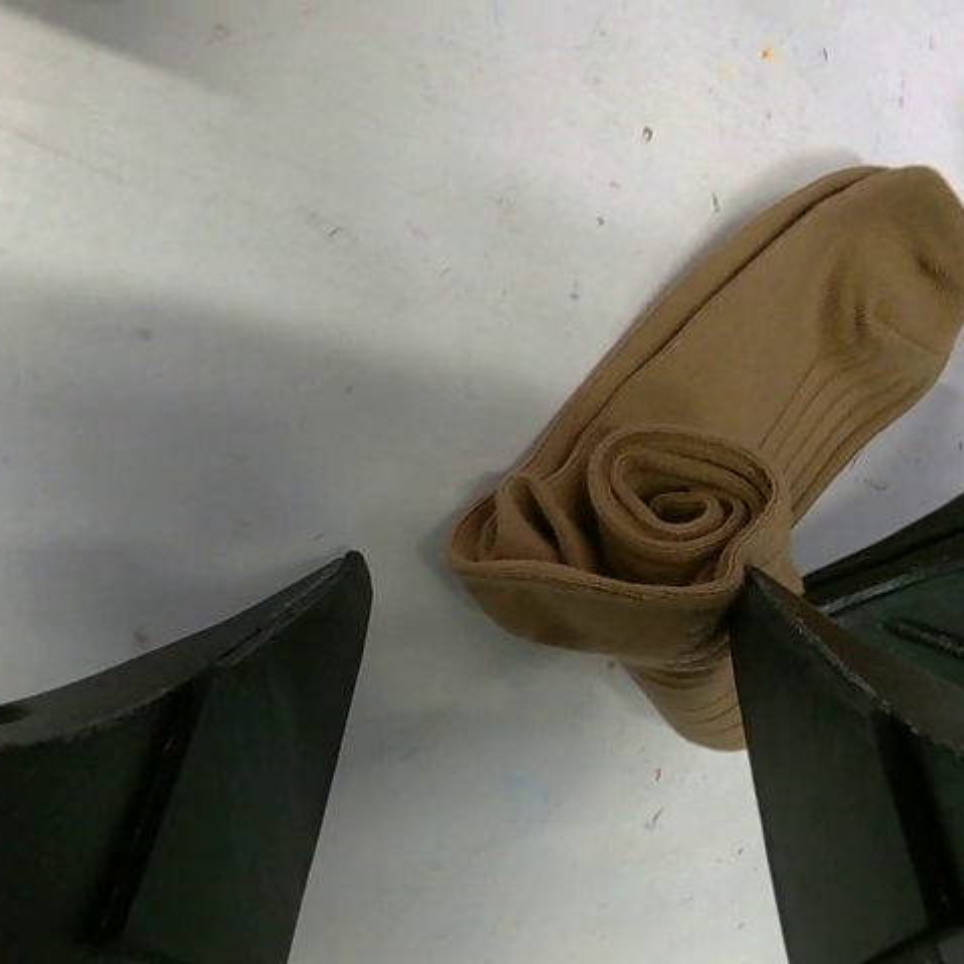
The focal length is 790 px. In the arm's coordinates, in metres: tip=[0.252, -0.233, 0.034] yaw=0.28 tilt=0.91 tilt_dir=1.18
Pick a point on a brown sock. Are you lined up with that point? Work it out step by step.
Brown sock: pixel (671, 476)
Spot straight below the gripper: (546, 580)
Error right in the image ≈ 0.032 m
Error up in the image ≈ 0.016 m
Image right, in the arm's axes = (cos(yaw), sin(yaw)) = (cos(0.28), sin(0.28)) = (0.961, 0.276)
Image up, in the arm's axes = (-sin(yaw), cos(yaw)) = (-0.276, 0.961)
Move = error right × image right + error up × image up = 0.032 × (0.961, 0.276) + 0.016 × (-0.276, 0.961) = (0.026, 0.024) m
New position = tip + move = (0.252, -0.233) + (0.026, 0.024) = (0.278, -0.209) m
Length of the move = √(0.026² + 0.024²) = 0.035 m
Lined up (within 0.02 m)? 0.035 ≥ 0.02, so no
